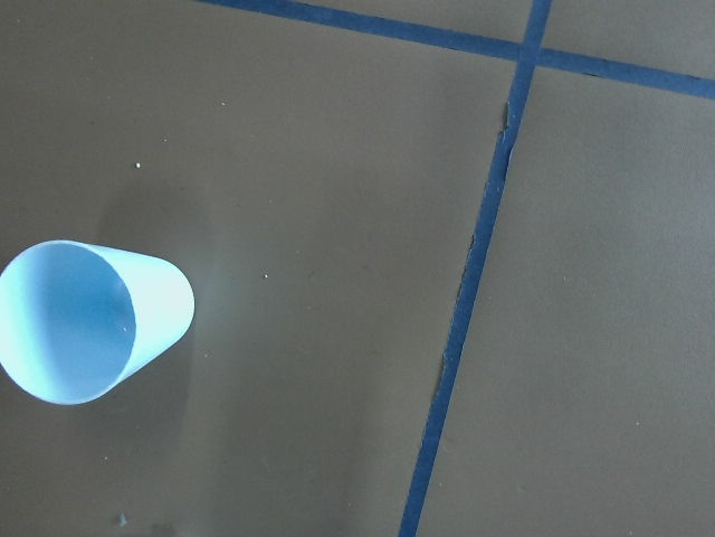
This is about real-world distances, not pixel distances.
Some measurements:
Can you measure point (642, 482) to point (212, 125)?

about 32.2 cm

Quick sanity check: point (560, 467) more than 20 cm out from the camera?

yes

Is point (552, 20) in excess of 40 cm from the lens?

no

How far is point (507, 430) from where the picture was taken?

about 29.7 cm

